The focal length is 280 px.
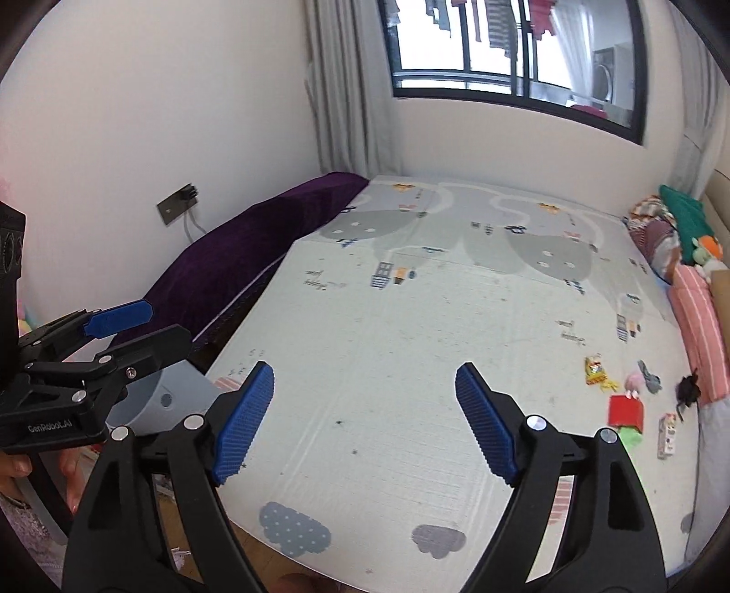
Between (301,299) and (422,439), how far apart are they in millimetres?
547

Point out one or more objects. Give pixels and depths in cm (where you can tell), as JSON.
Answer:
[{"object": "black scrap", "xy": [687, 389]}, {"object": "red packet", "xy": [626, 412]}, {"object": "small pink toy", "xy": [634, 382]}, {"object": "yellow wrapper", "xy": [595, 369], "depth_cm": 53.9}, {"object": "small white carton", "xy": [667, 434]}]

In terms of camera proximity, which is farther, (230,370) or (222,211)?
(222,211)

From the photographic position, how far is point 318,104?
131.6 cm

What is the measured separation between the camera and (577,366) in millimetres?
574

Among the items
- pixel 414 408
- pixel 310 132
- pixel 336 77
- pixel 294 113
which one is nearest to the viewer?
pixel 414 408

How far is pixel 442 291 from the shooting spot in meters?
0.800

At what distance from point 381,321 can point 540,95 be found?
1.601 meters

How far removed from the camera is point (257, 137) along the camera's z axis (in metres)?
1.101

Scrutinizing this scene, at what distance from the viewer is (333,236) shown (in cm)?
111.7

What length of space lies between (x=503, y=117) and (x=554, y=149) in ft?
1.074

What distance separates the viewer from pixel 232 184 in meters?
1.062

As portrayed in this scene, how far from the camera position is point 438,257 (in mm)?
902

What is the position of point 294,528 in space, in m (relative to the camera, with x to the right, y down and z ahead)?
(-0.142, 0.466, 0.401)

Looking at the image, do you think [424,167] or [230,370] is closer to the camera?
[230,370]

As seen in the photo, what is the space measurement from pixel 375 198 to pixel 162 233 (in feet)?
3.290

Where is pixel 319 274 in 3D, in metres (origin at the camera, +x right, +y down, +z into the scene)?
(-0.152, -0.065, 0.923)

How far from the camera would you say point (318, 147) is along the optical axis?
4.999 ft
